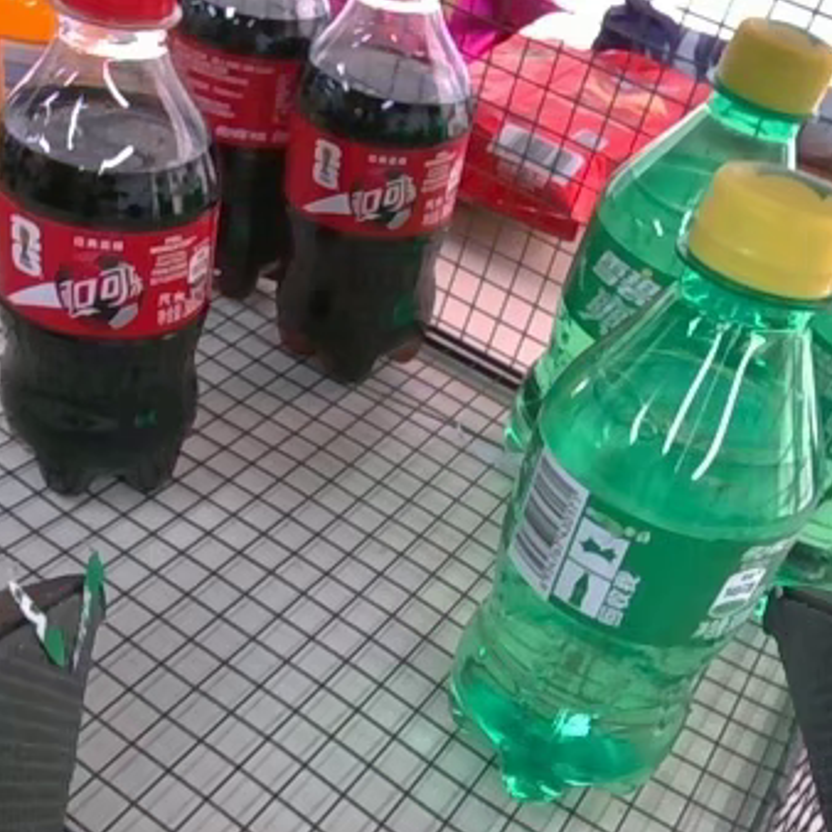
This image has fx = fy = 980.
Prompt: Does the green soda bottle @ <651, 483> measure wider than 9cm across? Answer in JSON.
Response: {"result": false}

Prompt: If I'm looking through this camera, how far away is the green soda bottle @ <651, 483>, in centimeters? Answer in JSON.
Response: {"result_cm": 19}

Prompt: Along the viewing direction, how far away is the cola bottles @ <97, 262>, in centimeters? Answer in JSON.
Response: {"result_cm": 25}

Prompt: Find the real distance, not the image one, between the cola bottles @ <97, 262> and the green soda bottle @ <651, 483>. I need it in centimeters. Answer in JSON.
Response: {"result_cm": 15}

